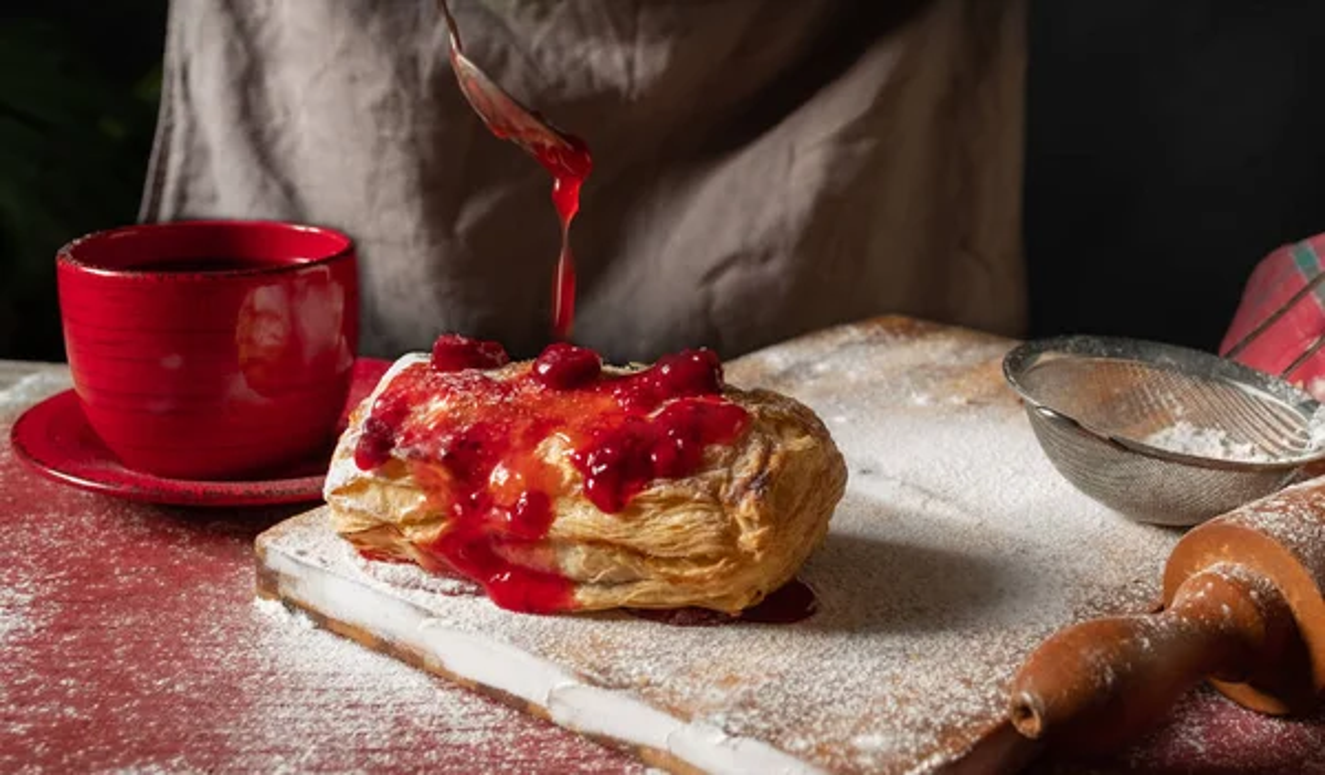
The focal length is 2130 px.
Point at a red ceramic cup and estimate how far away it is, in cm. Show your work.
Pixel: (210, 343)
Edges: (65, 336), (356, 347)
Apparent span = sqrt((356 - 65)^2 + (347 - 336)^2) = 291 px
True span ≈ 8.9 cm
Distance = focal length * true span / apparent span = 2130 * 8.9 / 291 = 65.1 cm
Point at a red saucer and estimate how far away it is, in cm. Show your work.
Pixel: (102, 473)
Edges: (18, 455), (327, 460)
Apparent span = sqrt((327 - 18)^2 + (460 - 455)^2) = 309 px
True span ≈ 9.8 cm
Distance = focal length * true span / apparent span = 2130 * 9.8 / 309 = 67.6 cm
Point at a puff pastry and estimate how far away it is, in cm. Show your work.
Pixel: (586, 478)
Edges: (334, 460), (838, 500)
Apparent span = sqrt((838 - 334)^2 + (500 - 460)^2) = 506 px
True span ≈ 13.7 cm
Distance = focal length * true span / apparent span = 2130 * 13.7 / 506 = 57.7 cm
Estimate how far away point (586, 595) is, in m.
0.569
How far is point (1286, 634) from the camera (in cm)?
53.7
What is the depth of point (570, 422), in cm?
58.2
